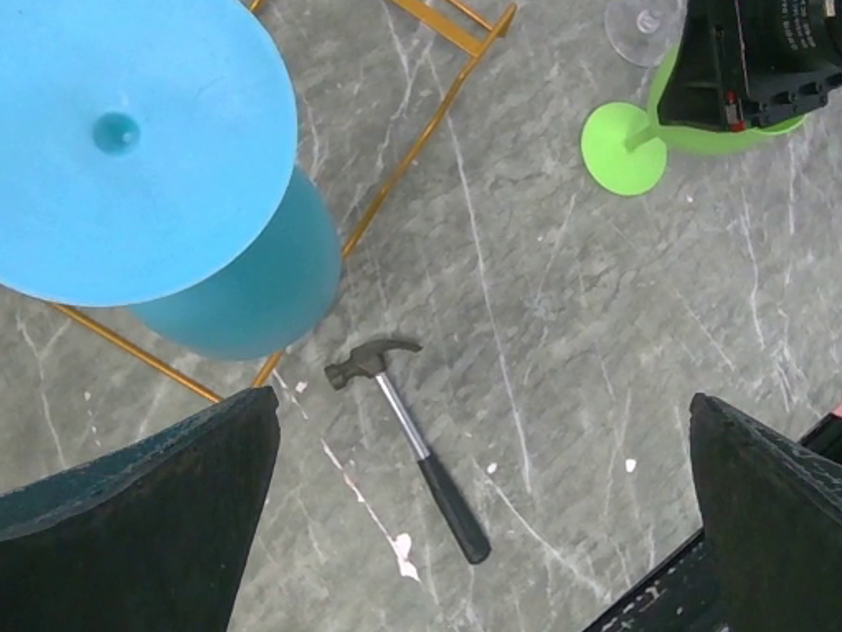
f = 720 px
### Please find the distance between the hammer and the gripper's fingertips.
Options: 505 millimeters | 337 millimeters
337 millimeters

